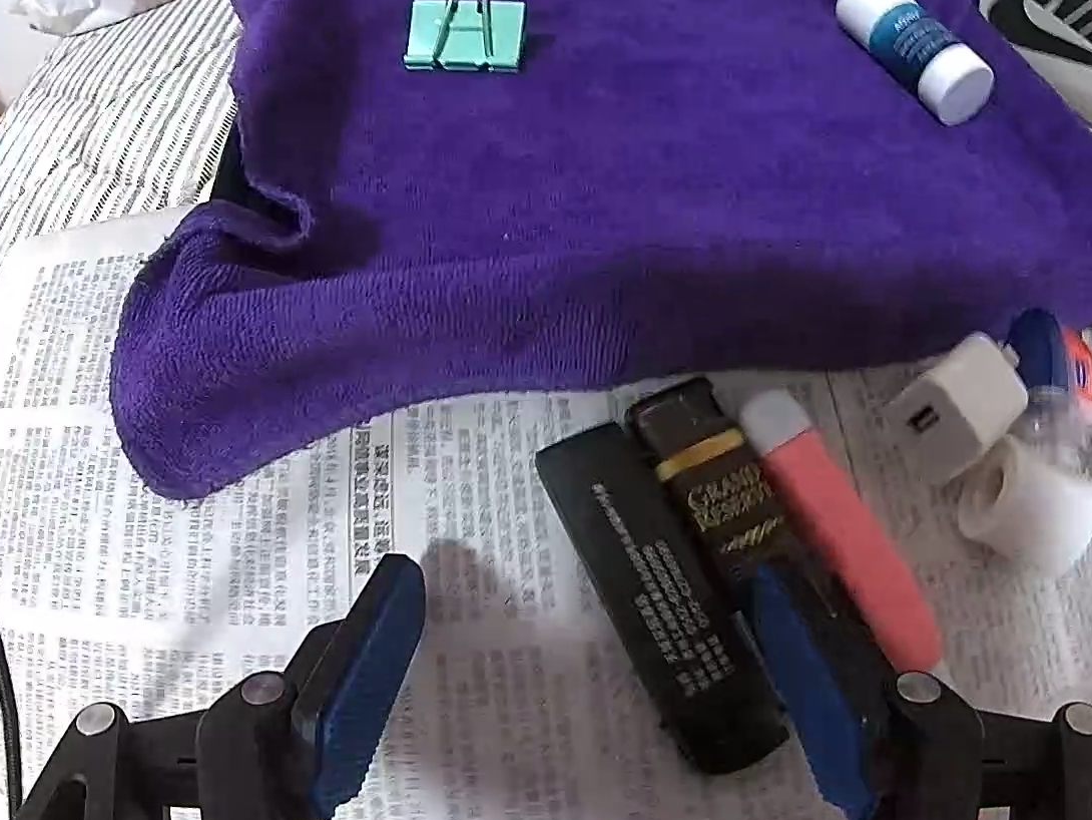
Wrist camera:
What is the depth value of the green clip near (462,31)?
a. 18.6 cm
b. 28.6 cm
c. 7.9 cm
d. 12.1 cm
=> a.
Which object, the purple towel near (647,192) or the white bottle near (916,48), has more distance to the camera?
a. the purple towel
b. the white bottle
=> b.
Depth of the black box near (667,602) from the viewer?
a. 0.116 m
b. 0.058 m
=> a.
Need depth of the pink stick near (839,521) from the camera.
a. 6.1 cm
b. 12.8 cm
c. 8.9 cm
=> b.
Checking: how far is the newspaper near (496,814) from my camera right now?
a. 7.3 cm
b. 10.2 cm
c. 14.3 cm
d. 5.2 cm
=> b.
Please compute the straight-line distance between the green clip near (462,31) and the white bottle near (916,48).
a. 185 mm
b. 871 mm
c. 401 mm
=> a.
